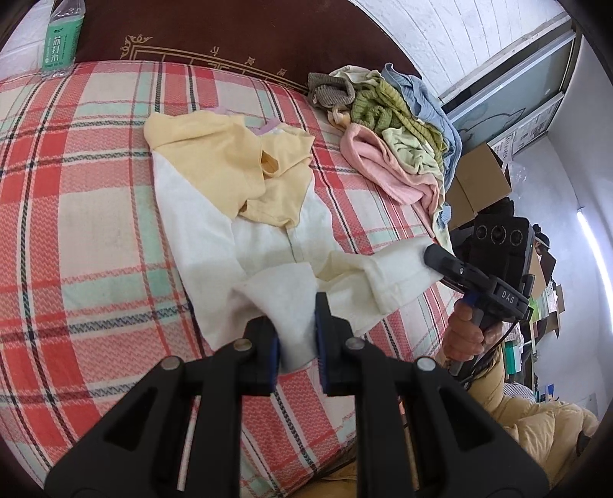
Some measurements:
Prompt: Please tell me the depth of point (309,208) as seen from the camera. Roughly is fine. Don't use digits.
Response: twenty-eight centimetres

Prompt: What is the depth value of point (179,108)? Roughly is fine. Don't use digits.
Response: twenty-four centimetres

Prompt: Checking: how far is point (110,262) from my camera right now? Roughly is fine. Don't use digits.
Response: fourteen centimetres

Prompt: So how far away from us is point (243,253) in this picture? Roughly is fine. Don't use digits.
Response: twenty-two centimetres

